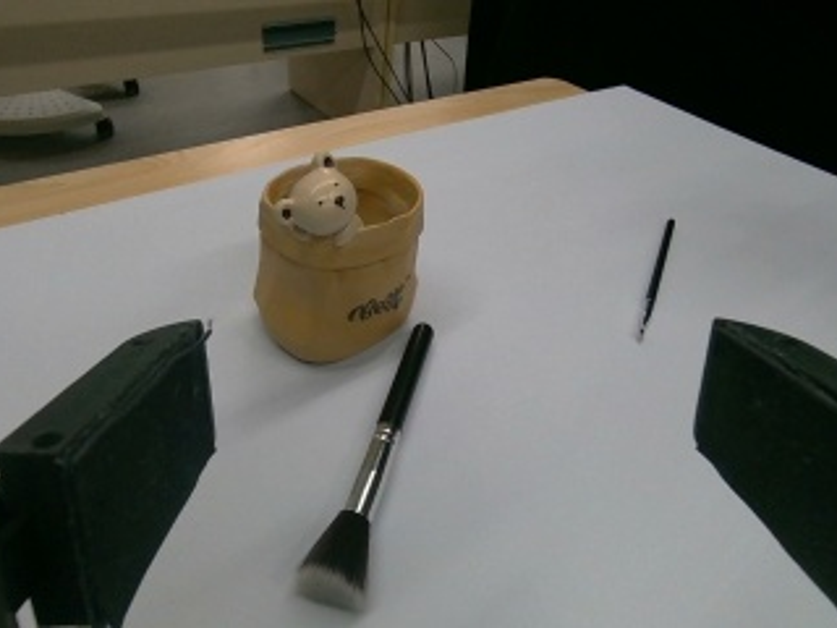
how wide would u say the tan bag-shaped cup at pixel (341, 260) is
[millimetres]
74 millimetres wide.
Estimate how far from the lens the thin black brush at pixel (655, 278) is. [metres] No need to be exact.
Maybe 0.37 metres.
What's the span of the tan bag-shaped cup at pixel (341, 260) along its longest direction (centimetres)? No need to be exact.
close to 11 centimetres
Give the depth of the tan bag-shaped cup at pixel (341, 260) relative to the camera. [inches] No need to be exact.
The depth is 10 inches.
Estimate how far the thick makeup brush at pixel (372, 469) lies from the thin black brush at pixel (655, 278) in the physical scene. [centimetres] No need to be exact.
Straight line: 24 centimetres.
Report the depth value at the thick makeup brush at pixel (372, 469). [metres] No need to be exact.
The camera is 0.24 metres from the thick makeup brush at pixel (372, 469).
